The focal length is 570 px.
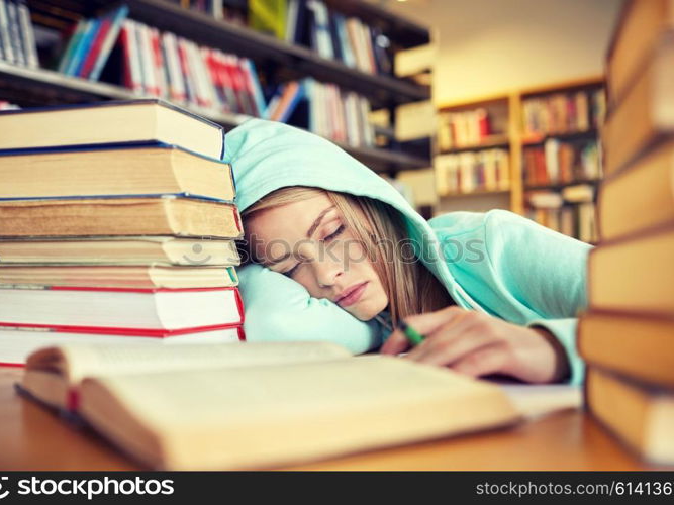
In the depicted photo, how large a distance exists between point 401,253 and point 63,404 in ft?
2.51

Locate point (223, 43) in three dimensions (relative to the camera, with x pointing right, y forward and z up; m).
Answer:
(-0.48, 2.45, 0.89)

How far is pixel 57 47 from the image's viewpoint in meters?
2.00

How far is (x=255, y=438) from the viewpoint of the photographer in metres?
0.30

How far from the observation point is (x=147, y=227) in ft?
2.11

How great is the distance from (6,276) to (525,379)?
0.63m

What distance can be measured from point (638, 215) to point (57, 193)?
0.61 meters

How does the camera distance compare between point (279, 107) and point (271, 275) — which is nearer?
point (271, 275)

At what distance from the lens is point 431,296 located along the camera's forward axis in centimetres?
110

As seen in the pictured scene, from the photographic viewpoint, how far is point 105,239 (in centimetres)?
66

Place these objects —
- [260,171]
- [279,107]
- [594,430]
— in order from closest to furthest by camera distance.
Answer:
1. [594,430]
2. [260,171]
3. [279,107]

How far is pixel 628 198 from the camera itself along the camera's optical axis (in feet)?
1.13

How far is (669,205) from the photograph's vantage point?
0.28 m

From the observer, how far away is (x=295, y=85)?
2.56 m

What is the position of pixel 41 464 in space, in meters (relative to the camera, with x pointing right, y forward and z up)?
(-0.17, 0.33, -0.12)

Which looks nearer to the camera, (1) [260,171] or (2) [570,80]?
(1) [260,171]

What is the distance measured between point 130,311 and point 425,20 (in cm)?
531

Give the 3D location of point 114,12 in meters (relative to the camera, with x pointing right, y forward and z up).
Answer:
(-0.75, 1.95, 0.81)

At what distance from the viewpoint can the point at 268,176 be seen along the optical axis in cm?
94

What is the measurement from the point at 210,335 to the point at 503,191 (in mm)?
4444

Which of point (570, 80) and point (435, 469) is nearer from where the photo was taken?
point (435, 469)

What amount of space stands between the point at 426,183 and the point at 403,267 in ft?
7.83

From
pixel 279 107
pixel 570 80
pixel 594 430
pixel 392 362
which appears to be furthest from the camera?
pixel 570 80
